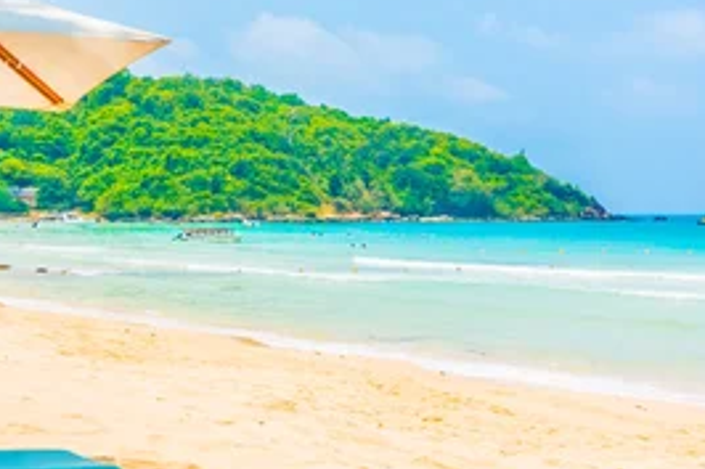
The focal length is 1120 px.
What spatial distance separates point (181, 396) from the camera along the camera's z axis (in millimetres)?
8221

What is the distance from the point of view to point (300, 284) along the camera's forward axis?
96.0 ft

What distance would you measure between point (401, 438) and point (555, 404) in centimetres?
354

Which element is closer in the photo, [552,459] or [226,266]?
[552,459]

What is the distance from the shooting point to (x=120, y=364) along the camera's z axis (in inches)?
422

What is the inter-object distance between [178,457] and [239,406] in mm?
2129

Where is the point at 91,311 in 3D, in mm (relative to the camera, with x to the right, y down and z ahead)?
(-4753, 1419, 20185)

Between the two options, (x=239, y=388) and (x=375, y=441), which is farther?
(x=239, y=388)

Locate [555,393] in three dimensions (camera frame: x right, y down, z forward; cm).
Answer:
(193, 154, 1152)

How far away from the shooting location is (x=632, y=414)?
10.2 m

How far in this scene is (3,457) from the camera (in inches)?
149

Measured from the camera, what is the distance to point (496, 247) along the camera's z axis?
199 feet

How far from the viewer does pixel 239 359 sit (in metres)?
12.5

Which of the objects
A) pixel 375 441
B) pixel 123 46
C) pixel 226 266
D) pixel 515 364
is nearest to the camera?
pixel 123 46

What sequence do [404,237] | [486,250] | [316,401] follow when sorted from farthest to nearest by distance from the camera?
[404,237], [486,250], [316,401]

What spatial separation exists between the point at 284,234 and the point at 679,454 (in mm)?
70277

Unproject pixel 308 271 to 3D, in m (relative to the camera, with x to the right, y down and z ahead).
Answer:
(-1.41, 1.16, 35.52)

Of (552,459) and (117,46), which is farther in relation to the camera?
(552,459)

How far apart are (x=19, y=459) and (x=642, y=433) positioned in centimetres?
614

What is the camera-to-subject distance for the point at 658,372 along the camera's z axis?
14.4 m

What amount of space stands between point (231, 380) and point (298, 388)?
0.57m

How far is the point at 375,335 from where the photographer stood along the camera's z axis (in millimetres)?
17628

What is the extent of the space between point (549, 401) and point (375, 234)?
68270 mm
